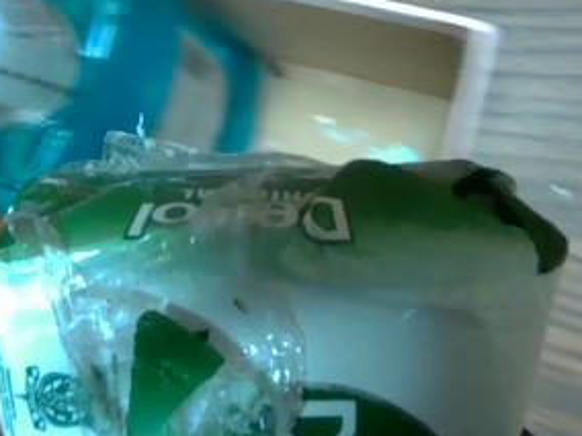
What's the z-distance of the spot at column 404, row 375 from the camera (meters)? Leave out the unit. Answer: 0.062
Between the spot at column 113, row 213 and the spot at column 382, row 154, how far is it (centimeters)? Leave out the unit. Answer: 21.6
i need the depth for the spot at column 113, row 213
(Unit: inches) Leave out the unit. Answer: 2.6
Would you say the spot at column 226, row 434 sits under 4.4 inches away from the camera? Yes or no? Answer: Yes.
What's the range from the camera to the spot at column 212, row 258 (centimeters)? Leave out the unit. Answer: 6.2
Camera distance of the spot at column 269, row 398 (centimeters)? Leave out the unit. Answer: 6.1
